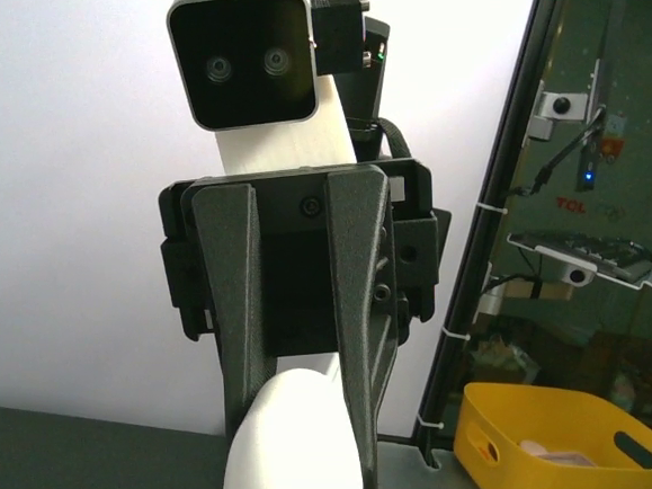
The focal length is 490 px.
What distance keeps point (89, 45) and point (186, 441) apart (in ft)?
1.85

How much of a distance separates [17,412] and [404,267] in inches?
28.23

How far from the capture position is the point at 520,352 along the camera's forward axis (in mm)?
2858

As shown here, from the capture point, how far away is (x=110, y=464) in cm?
62.3

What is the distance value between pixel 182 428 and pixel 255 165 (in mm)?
697

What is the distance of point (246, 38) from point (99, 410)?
0.73 m

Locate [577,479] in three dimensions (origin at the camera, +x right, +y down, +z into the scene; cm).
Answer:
(33.1, 31.0, 65.4)

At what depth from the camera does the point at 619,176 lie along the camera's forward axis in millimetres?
2610

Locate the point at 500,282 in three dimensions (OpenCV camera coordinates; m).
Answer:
(0.268, 0.058, 0.766)

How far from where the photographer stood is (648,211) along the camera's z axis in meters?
2.67

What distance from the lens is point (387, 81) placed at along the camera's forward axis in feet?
2.28

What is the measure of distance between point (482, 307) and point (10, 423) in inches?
27.93

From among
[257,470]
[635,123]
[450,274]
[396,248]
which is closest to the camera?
[257,470]

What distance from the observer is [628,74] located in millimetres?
2477

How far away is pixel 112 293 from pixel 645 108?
2758 millimetres

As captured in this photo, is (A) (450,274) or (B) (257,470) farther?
(A) (450,274)

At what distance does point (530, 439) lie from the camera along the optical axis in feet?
2.84

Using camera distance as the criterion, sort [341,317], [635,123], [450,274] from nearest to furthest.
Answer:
[341,317] < [450,274] < [635,123]

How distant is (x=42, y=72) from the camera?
624 mm

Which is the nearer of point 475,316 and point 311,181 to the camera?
point 311,181

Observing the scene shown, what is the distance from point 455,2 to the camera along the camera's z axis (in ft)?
2.24

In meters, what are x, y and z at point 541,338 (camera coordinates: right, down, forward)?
(1.227, 0.539, 2.846)

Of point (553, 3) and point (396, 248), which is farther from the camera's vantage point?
point (553, 3)
